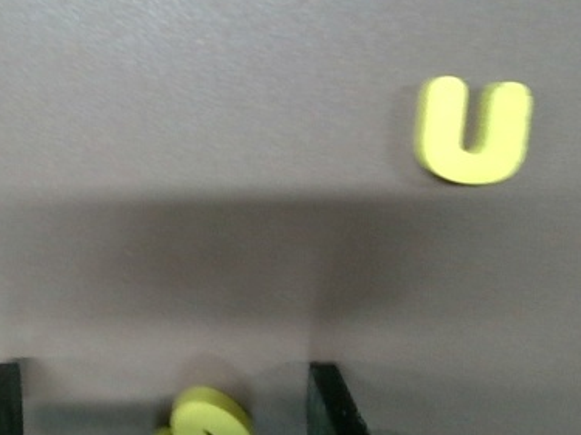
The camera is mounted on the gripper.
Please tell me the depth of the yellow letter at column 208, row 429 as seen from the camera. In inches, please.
The depth is 5.7 in.
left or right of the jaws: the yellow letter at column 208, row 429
right
